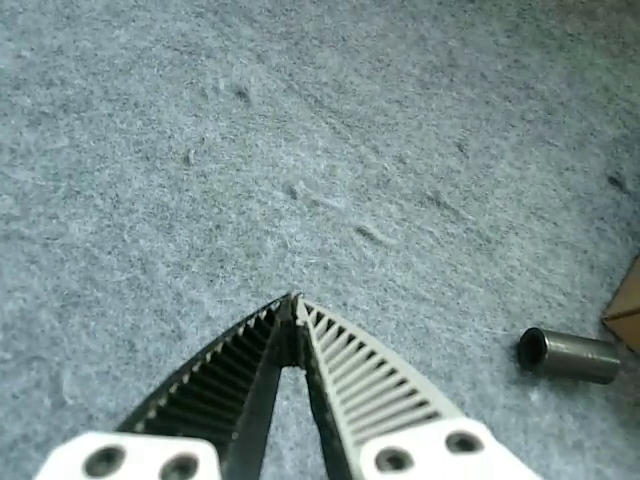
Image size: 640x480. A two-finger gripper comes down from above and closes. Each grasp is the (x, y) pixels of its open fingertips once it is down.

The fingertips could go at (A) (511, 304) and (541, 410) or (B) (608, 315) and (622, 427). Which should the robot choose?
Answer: A

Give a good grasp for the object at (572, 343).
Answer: [[557, 313], [565, 409]]

